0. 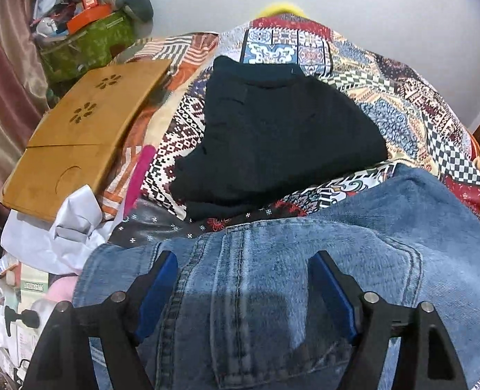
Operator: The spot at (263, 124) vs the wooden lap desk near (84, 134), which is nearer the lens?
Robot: The spot at (263, 124).
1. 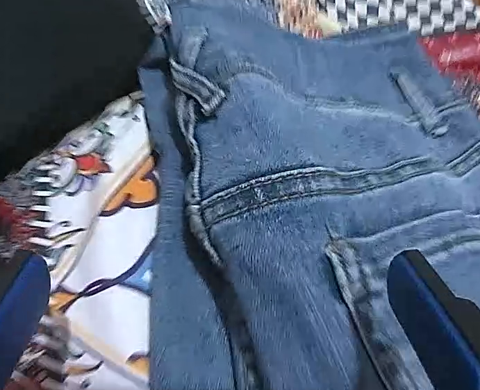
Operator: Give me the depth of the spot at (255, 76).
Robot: 17.3 centimetres.
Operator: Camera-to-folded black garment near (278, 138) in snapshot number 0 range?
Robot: 25.9 centimetres.
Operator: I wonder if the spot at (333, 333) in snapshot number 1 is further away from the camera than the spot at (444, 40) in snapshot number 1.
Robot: No.
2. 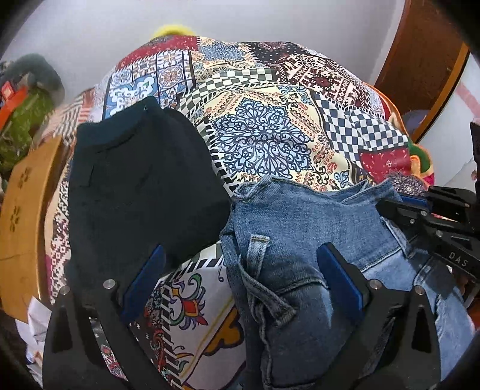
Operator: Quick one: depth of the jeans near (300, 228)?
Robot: 10.5 centimetres.
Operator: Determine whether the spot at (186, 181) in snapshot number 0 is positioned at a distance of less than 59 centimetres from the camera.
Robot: Yes.
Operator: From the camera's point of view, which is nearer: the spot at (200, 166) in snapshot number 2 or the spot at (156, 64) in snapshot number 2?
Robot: The spot at (200, 166) in snapshot number 2.
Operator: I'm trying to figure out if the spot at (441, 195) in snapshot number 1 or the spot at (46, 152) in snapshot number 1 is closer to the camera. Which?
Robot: The spot at (441, 195) in snapshot number 1.
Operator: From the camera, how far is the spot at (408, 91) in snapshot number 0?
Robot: 35.9 centimetres.
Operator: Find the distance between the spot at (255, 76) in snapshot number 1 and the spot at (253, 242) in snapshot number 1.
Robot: 7.0 centimetres.
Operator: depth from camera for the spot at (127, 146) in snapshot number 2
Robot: 23.3 centimetres.
